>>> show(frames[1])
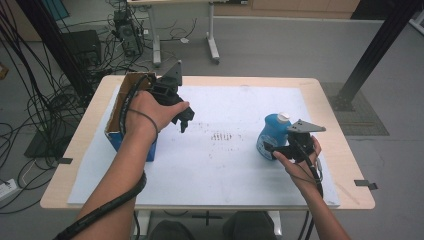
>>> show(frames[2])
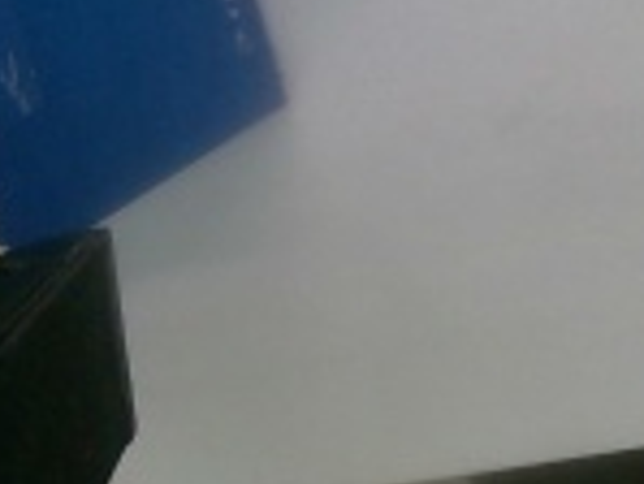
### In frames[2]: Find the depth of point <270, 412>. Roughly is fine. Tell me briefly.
Point <270, 412> sits 32 centimetres from the camera.

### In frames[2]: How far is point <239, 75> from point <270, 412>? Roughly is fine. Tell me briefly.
The estimated distance from point <270, 412> to point <239, 75> is 12 centimetres.

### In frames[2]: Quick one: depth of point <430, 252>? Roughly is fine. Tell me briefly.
The estimated depth of point <430, 252> from the camera is 30 centimetres.

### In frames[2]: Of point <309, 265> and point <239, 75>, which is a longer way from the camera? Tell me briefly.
From the camera's viewpoint, the farther of point <309, 265> and point <239, 75> is point <309, 265>.

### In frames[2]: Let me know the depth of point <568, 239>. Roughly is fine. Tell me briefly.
From the lens, point <568, 239> is about 29 centimetres away.

